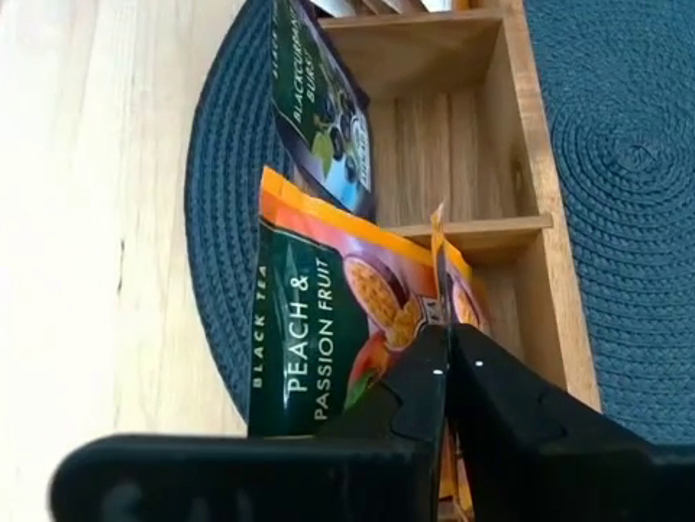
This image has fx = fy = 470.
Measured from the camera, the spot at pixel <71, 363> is 0.180 metres away.
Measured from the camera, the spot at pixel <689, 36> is 0.201 metres away.
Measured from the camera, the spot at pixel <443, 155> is 0.183 metres away.
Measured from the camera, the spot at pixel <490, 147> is 0.182 metres away.
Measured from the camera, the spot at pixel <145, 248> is 0.194 metres away.
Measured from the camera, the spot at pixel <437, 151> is 0.184 metres away.
